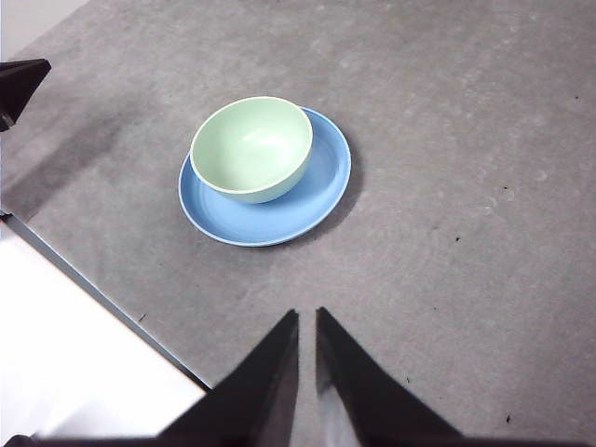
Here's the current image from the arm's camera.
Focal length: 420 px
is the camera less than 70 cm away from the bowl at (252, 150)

Yes

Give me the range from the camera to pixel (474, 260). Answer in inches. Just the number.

16.0

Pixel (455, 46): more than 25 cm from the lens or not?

Yes

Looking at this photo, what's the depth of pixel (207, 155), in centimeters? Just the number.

46.8

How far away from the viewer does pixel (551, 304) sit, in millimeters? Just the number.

376

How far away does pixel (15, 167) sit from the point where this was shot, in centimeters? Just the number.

56.6

